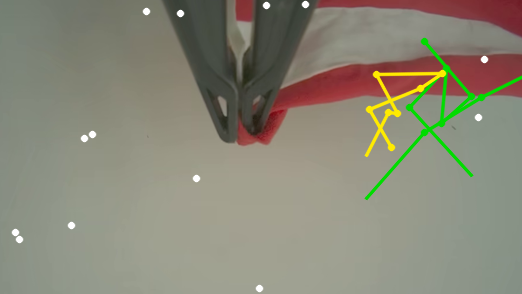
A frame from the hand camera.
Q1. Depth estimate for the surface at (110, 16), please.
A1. About 0.299 meters.

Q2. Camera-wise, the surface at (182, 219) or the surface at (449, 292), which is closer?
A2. The surface at (182, 219).

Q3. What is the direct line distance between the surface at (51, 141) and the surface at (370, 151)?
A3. About 0.320 meters.

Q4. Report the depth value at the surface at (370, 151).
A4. About 0.338 meters.

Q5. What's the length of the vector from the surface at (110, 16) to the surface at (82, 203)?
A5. About 0.207 meters.

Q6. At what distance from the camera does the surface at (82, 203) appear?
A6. About 0.219 meters.

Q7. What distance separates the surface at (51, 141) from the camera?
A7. About 0.229 meters.

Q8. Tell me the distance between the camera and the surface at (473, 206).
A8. About 0.375 meters.

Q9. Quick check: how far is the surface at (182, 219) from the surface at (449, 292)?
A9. About 0.302 meters.

